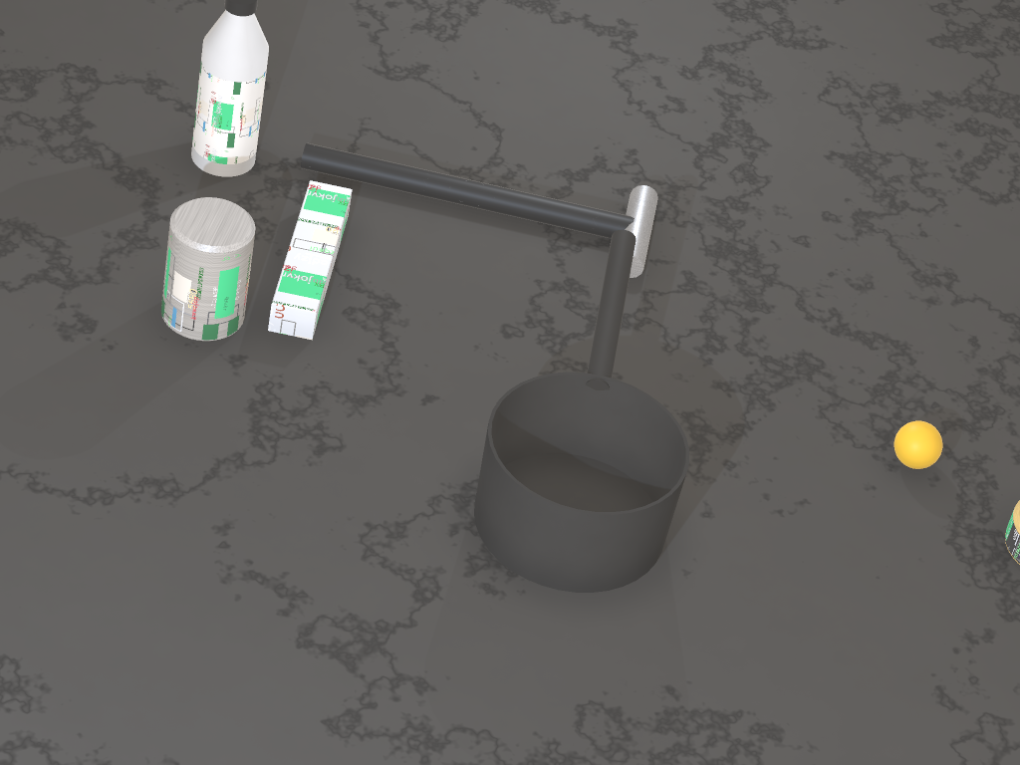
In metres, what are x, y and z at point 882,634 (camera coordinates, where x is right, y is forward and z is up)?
(0.311, 2.432, -0.211)

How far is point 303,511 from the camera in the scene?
7.976 ft

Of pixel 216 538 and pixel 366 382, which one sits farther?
pixel 366 382

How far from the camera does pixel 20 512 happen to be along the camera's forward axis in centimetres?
237.9

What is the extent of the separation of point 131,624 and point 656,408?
1.580ft

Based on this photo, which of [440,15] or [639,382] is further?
[440,15]

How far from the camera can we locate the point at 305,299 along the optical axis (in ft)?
8.459

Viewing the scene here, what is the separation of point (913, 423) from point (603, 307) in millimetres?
300

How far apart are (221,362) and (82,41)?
475 millimetres

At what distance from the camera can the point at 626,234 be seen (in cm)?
257.1

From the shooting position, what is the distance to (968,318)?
275.9cm

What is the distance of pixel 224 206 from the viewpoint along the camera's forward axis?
2535mm

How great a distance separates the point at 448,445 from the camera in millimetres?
2518

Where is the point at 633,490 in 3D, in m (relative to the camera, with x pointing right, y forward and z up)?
(0.106, 2.506, -0.093)

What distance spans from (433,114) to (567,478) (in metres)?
0.515

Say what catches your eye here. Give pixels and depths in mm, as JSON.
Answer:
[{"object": "can", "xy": [207, 268], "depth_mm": 2505}, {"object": "bottle", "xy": [230, 92], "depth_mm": 2674}]

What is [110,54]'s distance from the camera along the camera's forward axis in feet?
9.360

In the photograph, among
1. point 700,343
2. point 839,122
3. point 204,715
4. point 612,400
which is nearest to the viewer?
point 204,715
